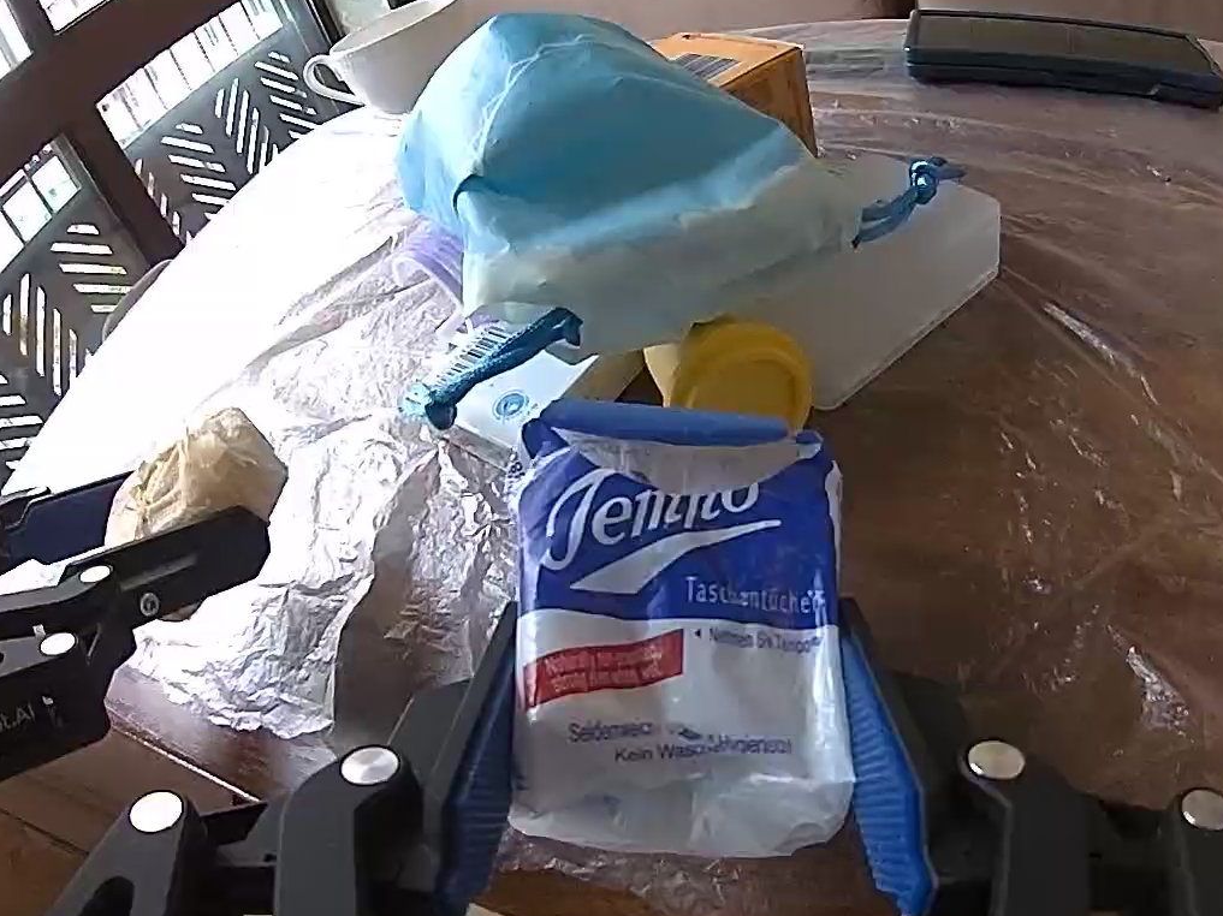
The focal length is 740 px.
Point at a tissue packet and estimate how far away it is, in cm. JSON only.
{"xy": [682, 709], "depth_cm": 10.1}
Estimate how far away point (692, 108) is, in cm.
16.5
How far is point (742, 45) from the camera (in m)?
0.225
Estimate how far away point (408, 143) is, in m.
0.204
